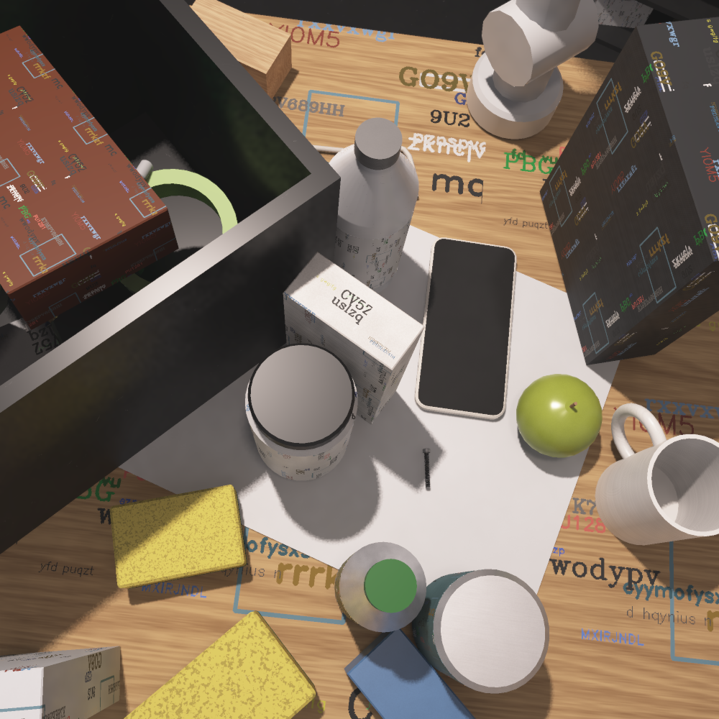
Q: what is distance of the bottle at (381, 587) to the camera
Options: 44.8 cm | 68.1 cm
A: 44.8 cm
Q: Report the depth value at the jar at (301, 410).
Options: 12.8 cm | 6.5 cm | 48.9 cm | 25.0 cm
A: 48.9 cm
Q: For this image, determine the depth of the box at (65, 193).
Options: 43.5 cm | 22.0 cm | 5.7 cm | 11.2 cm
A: 43.5 cm
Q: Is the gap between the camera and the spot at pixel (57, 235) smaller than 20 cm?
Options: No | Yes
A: No
